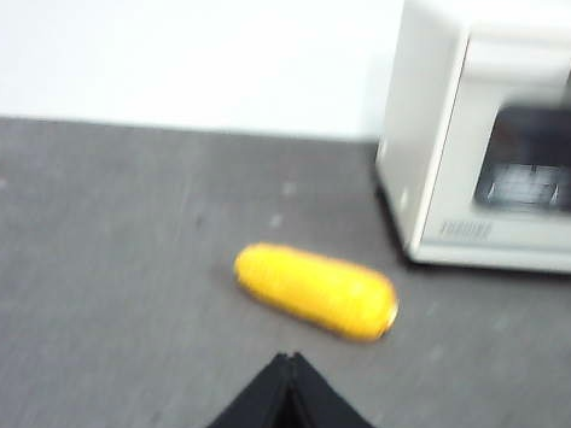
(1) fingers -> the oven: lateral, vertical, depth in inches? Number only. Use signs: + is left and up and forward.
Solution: [-7.1, 0.2, 12.0]
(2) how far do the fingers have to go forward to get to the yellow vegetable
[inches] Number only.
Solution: 10.0
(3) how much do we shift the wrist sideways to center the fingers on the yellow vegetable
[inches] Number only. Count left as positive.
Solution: -0.8
